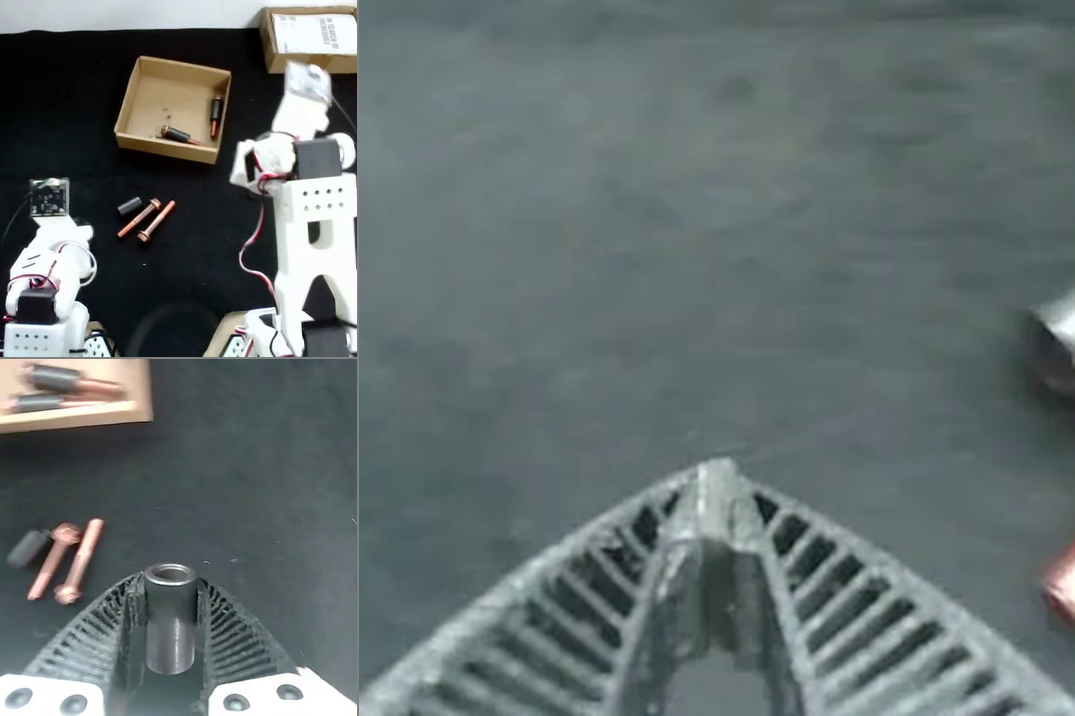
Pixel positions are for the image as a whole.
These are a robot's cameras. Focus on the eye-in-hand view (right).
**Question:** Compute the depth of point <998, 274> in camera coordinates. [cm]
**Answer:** Somewhere near 21.2 centimeters.

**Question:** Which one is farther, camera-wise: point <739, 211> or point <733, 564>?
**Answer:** That would be point <739, 211>.

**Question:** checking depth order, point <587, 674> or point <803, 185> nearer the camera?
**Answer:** Should be point <587, 674>.

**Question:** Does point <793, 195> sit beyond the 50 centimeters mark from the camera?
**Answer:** No

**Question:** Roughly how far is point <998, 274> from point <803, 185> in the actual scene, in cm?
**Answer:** It comes to 3.8 centimeters.

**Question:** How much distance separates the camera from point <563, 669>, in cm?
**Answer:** I'd estimate 9.7 centimeters.

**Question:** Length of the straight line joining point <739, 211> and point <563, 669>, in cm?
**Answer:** ~12.8 centimeters

